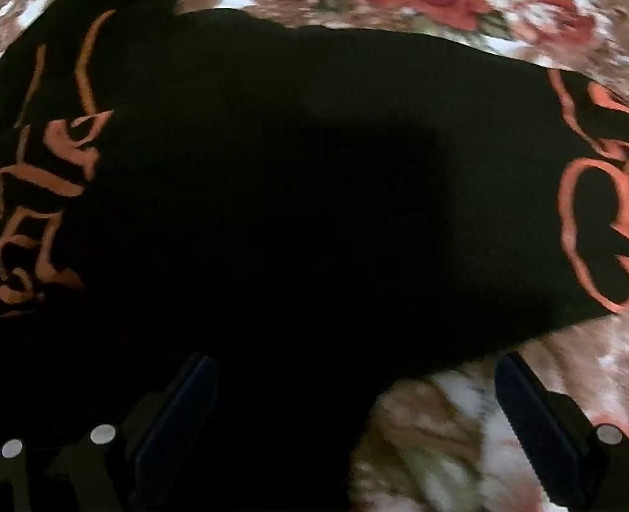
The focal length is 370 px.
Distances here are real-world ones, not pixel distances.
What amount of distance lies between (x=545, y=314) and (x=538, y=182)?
3.03 inches

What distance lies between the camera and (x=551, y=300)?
6.14 inches

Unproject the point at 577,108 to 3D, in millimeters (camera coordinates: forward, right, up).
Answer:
(195, 180, 105)

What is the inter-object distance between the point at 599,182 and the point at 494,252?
0.10 metres

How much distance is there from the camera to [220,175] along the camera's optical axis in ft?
0.66

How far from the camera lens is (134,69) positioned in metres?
0.25

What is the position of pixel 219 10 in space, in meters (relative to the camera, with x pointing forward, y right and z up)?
(0.261, -0.088, 0.208)

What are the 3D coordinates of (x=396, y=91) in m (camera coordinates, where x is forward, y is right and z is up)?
(0.213, 0.050, 0.103)

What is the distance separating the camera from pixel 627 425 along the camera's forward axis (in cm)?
12.7

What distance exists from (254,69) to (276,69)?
1.5 cm

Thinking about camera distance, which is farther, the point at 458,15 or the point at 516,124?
the point at 458,15

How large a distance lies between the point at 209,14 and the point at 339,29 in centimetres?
11.6

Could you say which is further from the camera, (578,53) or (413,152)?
(578,53)

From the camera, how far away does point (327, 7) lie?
276 millimetres

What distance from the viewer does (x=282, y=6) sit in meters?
0.29

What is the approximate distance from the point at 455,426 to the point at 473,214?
105 millimetres

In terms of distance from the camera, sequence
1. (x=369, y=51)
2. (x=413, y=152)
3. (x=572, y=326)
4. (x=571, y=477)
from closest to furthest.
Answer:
1. (x=571, y=477)
2. (x=572, y=326)
3. (x=413, y=152)
4. (x=369, y=51)

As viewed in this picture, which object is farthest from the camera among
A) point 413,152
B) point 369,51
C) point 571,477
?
point 369,51

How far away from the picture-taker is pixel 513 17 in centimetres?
25.8

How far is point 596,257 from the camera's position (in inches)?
6.27

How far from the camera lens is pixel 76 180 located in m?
0.22

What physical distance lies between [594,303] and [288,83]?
22.4 cm

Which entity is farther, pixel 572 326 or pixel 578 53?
pixel 578 53
